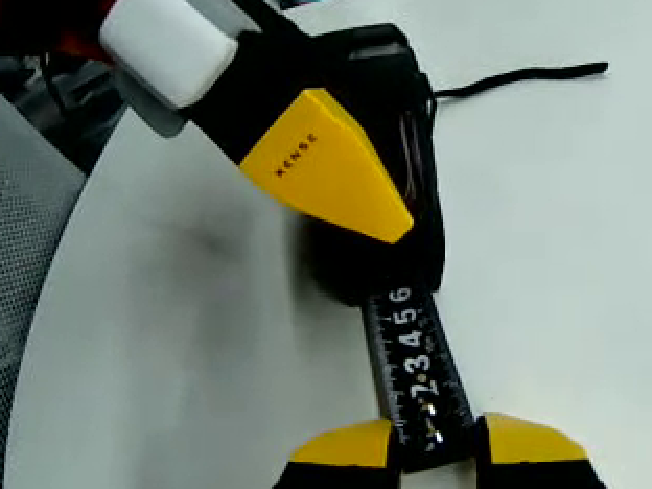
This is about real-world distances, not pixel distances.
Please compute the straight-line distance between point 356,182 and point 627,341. In the real scene, point 356,182 and point 627,341 are separated by 0.106 metres, point to point.
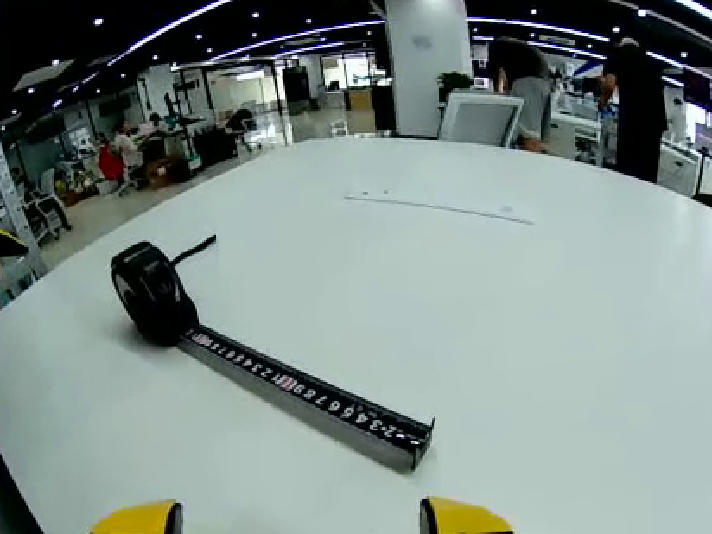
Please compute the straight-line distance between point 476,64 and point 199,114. In the real scene, point 476,64 and point 199,114 are separated by 4.437 metres, point to point.
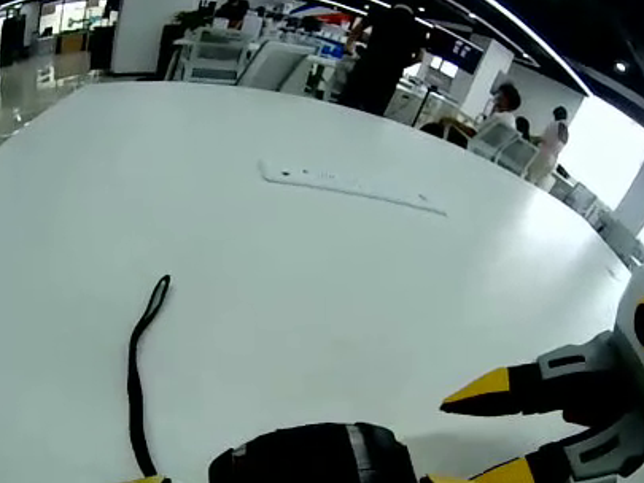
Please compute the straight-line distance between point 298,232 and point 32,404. In the real scene, point 298,232 and point 32,404 are separated by 0.284 metres, point to point.
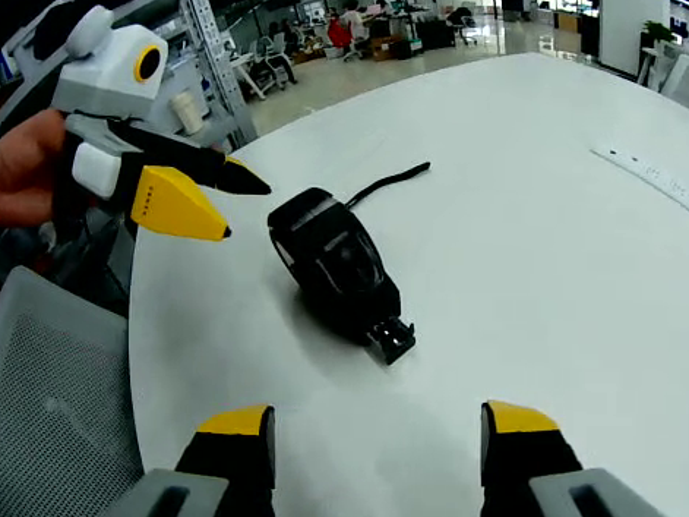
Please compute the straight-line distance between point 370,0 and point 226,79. In the real scene, point 370,0 and point 226,79 are separated by 5.628 metres, point to point.
